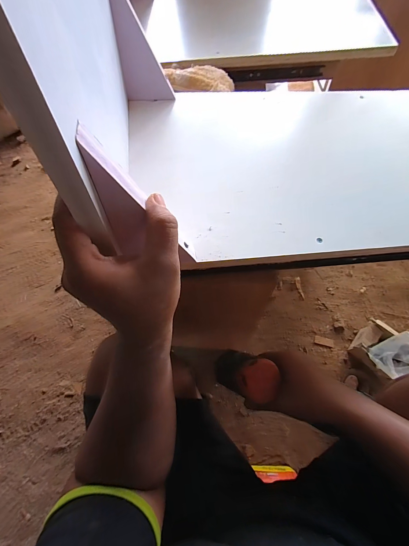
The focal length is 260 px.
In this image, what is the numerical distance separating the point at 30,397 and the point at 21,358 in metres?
0.140

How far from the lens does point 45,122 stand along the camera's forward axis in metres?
0.128

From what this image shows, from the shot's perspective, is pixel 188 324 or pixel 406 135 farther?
pixel 188 324

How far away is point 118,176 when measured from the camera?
0.188 metres

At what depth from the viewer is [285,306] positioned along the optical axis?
913mm

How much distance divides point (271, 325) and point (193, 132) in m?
0.661

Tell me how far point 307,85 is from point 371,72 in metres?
0.441

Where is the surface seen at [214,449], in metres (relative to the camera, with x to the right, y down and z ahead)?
(0.017, 0.284, 0.419)

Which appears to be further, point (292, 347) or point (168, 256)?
point (292, 347)

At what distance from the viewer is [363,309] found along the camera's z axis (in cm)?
89.6

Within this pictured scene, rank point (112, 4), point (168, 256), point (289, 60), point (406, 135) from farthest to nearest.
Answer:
point (289, 60), point (406, 135), point (112, 4), point (168, 256)

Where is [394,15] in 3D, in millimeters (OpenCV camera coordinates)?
(646, -876, 885)

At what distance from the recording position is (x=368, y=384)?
30.97 inches

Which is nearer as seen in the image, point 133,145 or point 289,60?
point 133,145

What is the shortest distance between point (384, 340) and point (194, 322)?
56.5 cm

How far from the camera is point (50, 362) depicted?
0.861m

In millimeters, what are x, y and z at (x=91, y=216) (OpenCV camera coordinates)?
(-84, -42, 194)

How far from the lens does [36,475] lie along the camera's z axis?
0.717 m

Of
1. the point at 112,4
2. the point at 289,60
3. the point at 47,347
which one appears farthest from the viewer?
the point at 47,347

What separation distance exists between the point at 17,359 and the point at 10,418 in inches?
7.00

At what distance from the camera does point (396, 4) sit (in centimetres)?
86.4

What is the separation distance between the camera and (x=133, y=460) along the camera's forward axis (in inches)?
10.95

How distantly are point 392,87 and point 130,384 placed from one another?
4.681 ft
